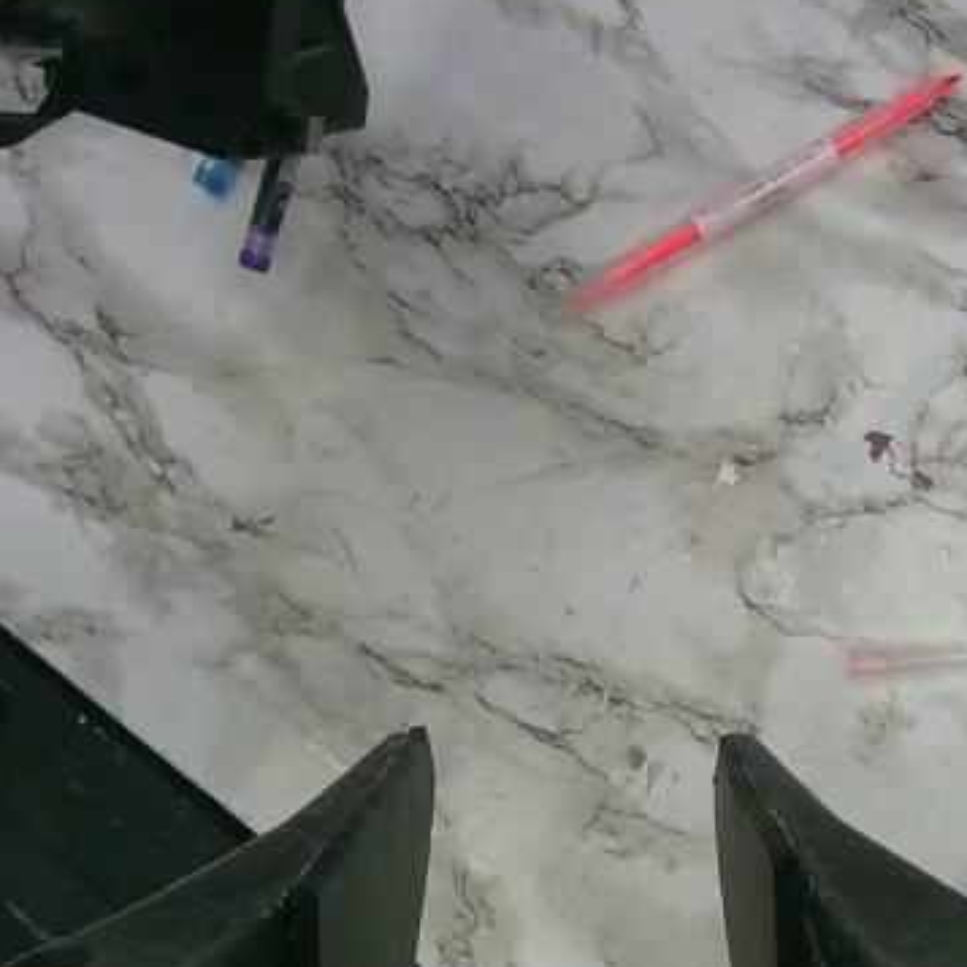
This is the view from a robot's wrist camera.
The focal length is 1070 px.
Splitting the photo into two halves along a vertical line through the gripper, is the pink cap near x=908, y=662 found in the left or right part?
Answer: Right.
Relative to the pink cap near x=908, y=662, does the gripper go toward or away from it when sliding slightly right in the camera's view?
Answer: Toward.
